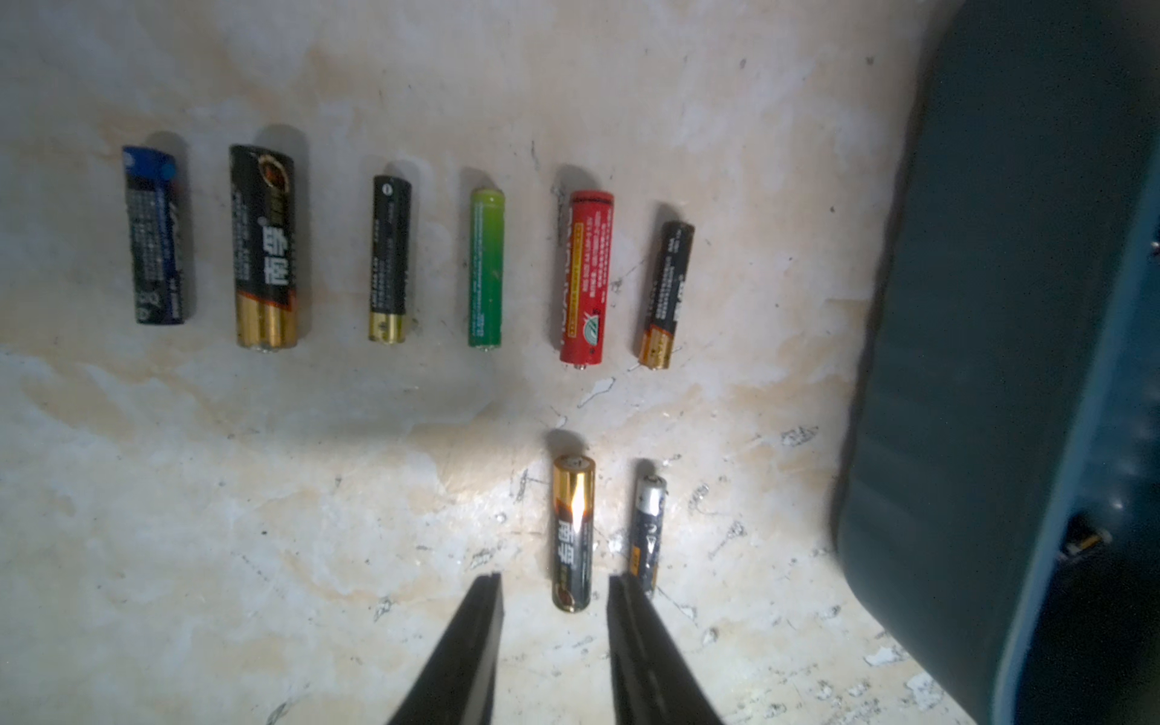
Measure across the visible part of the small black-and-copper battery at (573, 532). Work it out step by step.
True span ≈ 5.0 cm
Opposite edges: (573, 612), (574, 455)
Apparent span = √((574 - 573)² + (612 - 455)²) = 157 px
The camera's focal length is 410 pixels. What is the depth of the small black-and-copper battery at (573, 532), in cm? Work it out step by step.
Distance = focal length · true span / apparent span = 410 · 5.0 / 157 = 13.1 cm
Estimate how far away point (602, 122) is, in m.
0.124
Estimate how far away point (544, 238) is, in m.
0.127
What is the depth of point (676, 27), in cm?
12.2
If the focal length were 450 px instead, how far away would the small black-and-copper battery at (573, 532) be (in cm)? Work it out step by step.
Distance = focal length · true span / apparent span = 450 · 5.0 / 157 = 14.3 cm
